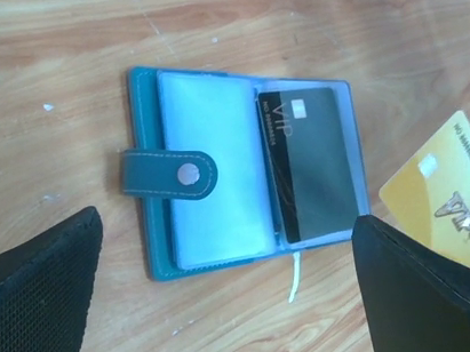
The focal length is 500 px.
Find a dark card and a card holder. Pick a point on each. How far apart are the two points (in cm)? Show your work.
Dark card: pixel (309, 164), depth ≈ 28.4 cm
Card holder: pixel (252, 194), depth ≈ 26.3 cm
Difference in the image plane ≈ 3.7 cm
Depth difference = 28.4 − 26.3 = 2.1 cm
Distance = √(difference in the image plane² + depth difference²) = √(3.7² + 2.1²) = 4.3 cm
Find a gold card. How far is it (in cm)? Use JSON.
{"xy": [433, 194], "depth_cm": 22.5}
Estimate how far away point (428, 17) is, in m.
0.417
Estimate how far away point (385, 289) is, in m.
0.121
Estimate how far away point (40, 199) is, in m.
0.210
